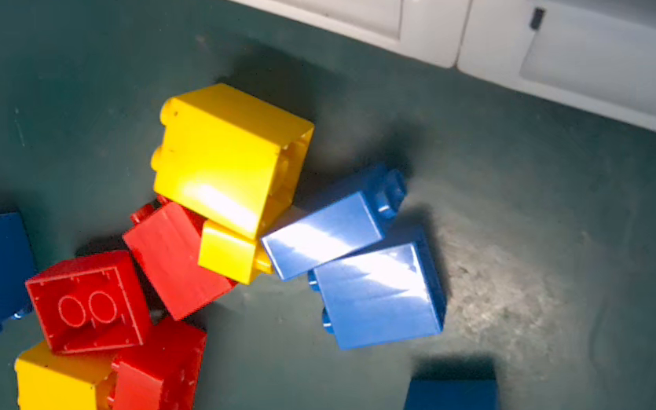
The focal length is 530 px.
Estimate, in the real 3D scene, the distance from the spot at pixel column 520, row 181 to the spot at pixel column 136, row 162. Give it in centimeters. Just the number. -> 14.6
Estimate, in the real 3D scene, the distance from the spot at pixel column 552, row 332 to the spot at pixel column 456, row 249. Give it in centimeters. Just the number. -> 4.2
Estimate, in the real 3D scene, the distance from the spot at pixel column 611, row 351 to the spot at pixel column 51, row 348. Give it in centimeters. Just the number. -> 21.5
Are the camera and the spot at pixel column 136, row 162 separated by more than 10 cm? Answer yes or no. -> Yes
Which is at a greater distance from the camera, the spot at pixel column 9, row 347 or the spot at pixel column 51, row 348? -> spot at pixel column 9, row 347
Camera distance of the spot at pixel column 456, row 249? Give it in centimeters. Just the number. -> 18.5
